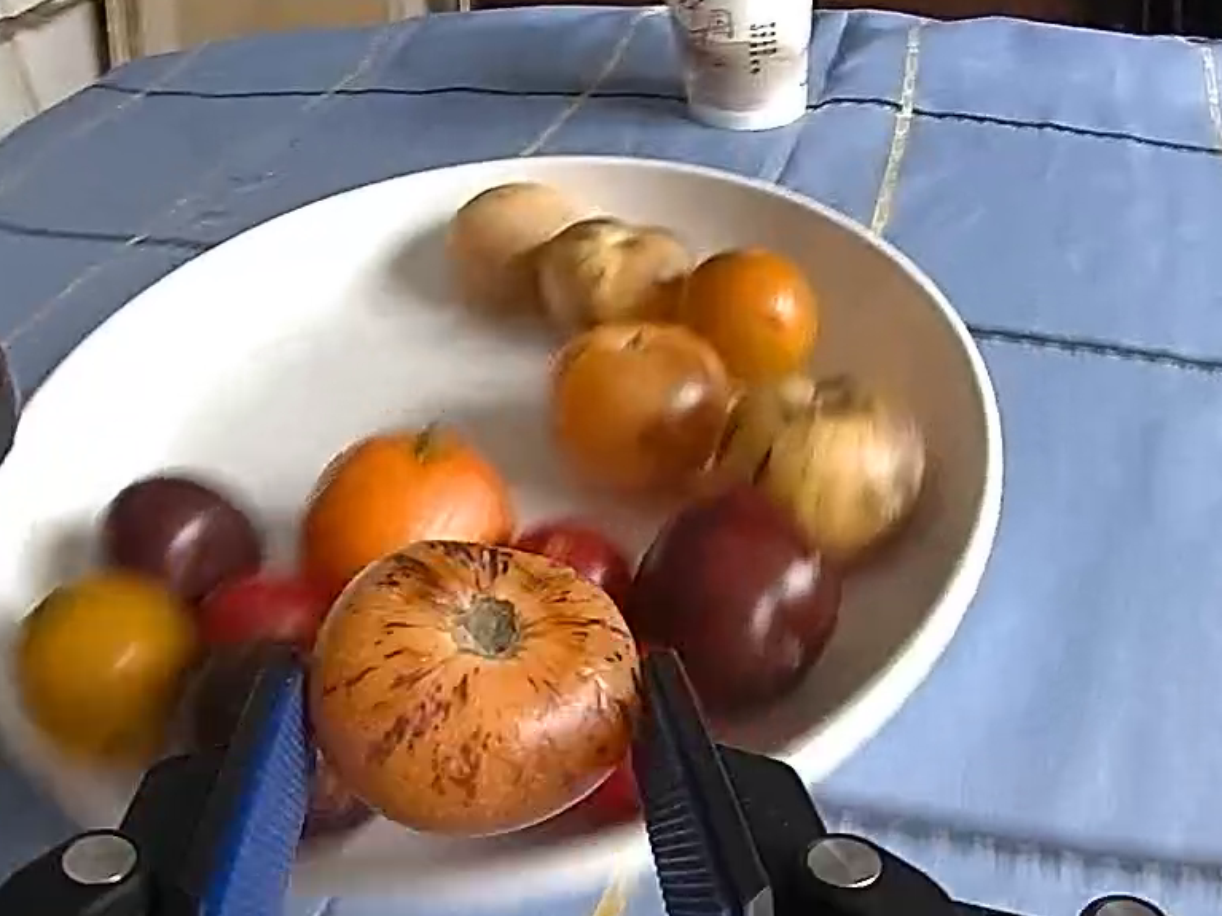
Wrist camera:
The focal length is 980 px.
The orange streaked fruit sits 107 millimetres from the camera.
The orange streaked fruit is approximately 39 millimetres in width.
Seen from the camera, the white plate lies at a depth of 214 millimetres.
